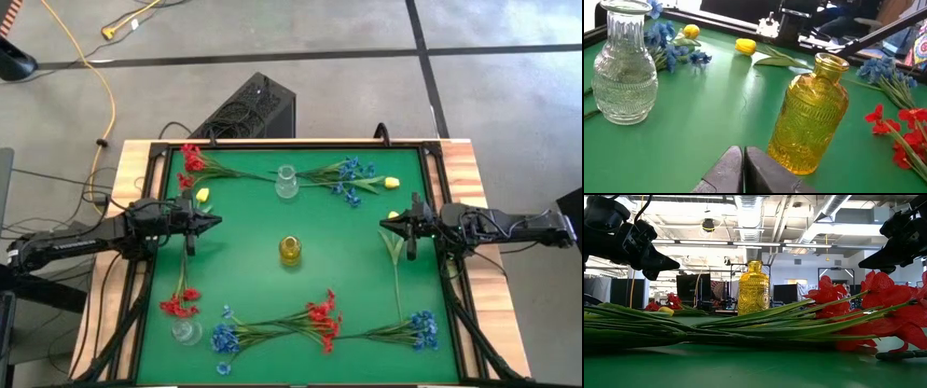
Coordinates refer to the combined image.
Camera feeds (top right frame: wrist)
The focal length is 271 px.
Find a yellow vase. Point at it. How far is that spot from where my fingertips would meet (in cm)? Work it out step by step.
Where the fingertips would meet: pixel (742, 159), depth ≈ 11.0 cm
Yellow vase: pixel (807, 118), depth ≈ 27.2 cm
Forward = object depth - fingertip depth = 27.2 - 11.0 = 16.2 cm
Right of the fingertips ≈ 8.0 cm
Down from the fingertips ≈ -1.3 cm
Straight-line distance = sqrt(forward^2 + right^2 + down^2) = sqrt(16.2^2 + 8.0^2 + (-1.3)^2) = 18.1 cm
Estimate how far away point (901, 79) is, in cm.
58.9
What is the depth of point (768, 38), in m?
0.700
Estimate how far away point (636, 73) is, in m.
0.287
